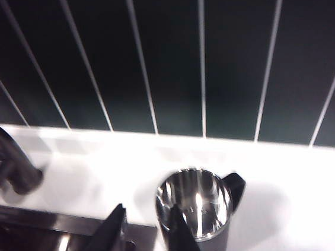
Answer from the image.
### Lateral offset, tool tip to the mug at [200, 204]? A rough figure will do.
4 cm to the right

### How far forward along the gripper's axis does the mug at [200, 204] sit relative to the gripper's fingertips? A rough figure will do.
about 15 cm

